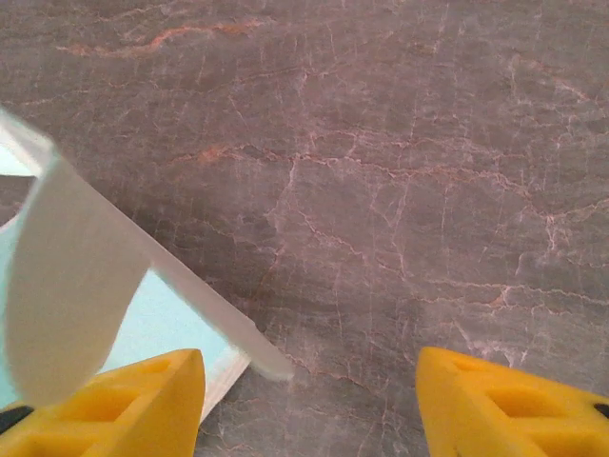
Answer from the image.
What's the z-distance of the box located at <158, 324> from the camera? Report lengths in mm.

roughly 208 mm

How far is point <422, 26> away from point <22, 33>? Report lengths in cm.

roughly 33.7 cm

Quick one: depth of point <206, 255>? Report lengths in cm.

roughly 23.3 cm

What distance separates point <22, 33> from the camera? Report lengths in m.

roughly 0.324 m

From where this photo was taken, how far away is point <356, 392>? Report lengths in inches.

roughly 7.7 in

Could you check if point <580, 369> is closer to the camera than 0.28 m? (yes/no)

yes

